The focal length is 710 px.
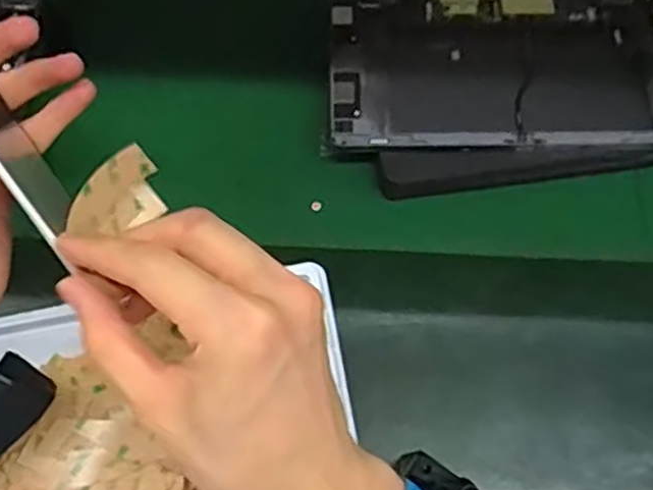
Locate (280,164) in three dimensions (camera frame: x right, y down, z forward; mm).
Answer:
(-31, -55, 482)

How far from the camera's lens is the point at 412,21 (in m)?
0.51

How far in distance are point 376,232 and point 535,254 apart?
0.10 meters

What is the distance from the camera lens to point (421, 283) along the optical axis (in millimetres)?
448

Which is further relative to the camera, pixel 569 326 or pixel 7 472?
pixel 569 326

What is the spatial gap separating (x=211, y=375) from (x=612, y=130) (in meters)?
0.35

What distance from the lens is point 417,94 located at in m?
0.49

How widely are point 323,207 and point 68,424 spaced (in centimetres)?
20.4

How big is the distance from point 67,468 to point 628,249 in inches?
13.89

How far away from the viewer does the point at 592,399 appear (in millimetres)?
419

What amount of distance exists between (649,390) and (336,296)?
7.74 inches

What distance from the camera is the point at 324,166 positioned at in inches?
18.87

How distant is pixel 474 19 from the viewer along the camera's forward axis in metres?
0.51

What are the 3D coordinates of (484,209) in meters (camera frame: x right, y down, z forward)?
(0.105, -0.024, 0.465)

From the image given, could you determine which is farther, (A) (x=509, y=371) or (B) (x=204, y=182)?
(B) (x=204, y=182)

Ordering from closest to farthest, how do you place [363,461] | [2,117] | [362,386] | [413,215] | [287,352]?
[287,352] → [363,461] → [2,117] → [362,386] → [413,215]

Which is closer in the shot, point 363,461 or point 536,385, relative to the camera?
point 363,461

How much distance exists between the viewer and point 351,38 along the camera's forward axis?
19.76 inches

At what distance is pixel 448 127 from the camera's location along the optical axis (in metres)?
0.48

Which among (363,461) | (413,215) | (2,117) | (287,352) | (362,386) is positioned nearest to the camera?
(287,352)

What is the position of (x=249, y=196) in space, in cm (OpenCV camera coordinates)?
(-5.2, -3.3, 47.6)

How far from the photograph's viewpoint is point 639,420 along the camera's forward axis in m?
0.42

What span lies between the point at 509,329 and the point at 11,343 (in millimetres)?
293
